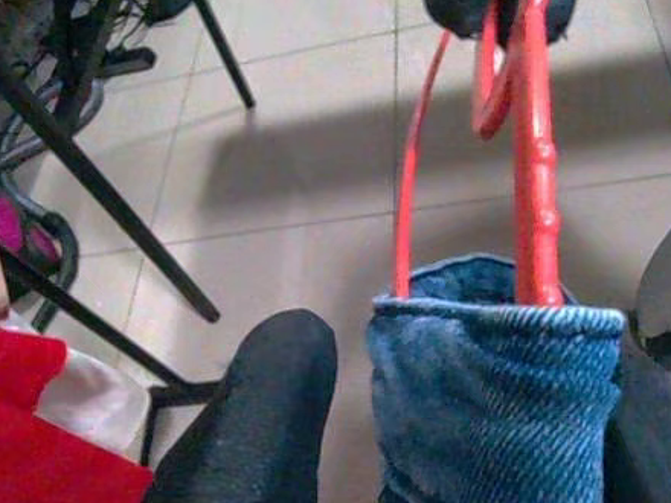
Prompt: farther from camera: the spot at pixel 180,287 or the spot at pixel 205,485?
Response: the spot at pixel 180,287

Prompt: Distance from the spot at pixel 86,401 to the spot at pixel 205,485?
Response: 74.2cm

Prompt: So how far away from us is the spot at pixel 301,355 in this picture?
Response: 7.7cm

Prompt: Depth reading at the spot at pixel 539,442?
Response: 6.2cm

Prompt: From the camera, how far is the spot at pixel 610,380?
Response: 5.9cm

Prompt: am i right that the spot at pixel 86,401 is further from camera than the spot at pixel 662,246
Response: yes

Prompt: Let me check the distance from the spot at pixel 539,442 to the spot at pixel 610,380.
Response: 1.0cm

Prompt: Give me the direct distance from the spot at pixel 180,287 to the spot at pixel 662,246.
Response: 75.5cm

